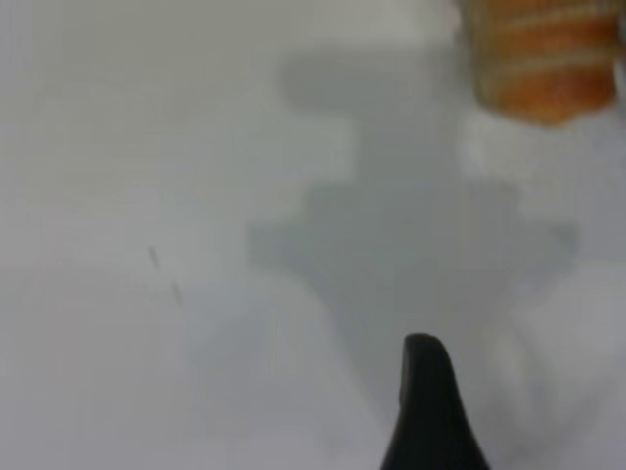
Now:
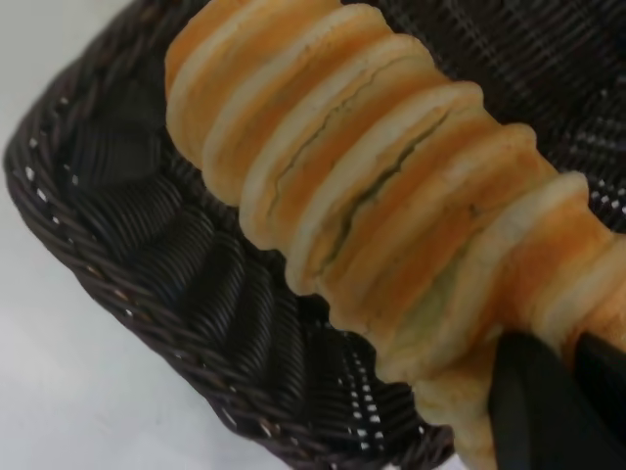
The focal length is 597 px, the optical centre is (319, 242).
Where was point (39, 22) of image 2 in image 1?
out of view
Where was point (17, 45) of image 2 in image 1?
out of view
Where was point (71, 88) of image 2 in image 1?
out of view
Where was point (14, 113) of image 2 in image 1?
out of view
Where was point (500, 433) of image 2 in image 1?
on the gripper
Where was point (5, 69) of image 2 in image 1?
out of view
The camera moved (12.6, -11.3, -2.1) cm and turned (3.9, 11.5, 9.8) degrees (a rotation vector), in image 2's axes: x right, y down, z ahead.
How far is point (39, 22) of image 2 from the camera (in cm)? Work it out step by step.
Same point in image 1: out of view, so can't triangulate
Depth ≈ 28.1 cm
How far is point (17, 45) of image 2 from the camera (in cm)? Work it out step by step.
Same point in image 1: out of view, so can't triangulate
Depth ≈ 28.1 cm
